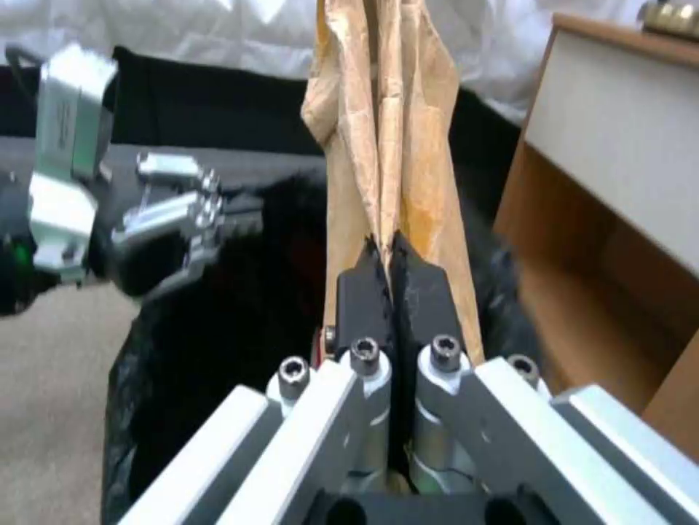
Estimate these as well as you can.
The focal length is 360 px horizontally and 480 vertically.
Comparing how far the spot at pixel (49, 374) and the crumpled brown paper bag at pixel (386, 138) are from the camera, the nearer is the crumpled brown paper bag at pixel (386, 138).
The spot at pixel (605, 122) appears at a camera distance of 513 mm.
Out of the spot at pixel (4, 455) and the spot at pixel (496, 87), closest to the camera is the spot at pixel (4, 455).
From the crumpled brown paper bag at pixel (386, 138) to the spot at pixel (49, 374) it is 613 mm.
The z-distance from the camera to the spot at pixel (576, 22) is 557 mm.
Measured in 3D, the distance from the spot at pixel (496, 87) to the spot at pixel (605, 122) is 226 mm.
The spot at pixel (209, 109) is more remote from the camera than the spot at pixel (15, 180) by 444 mm.
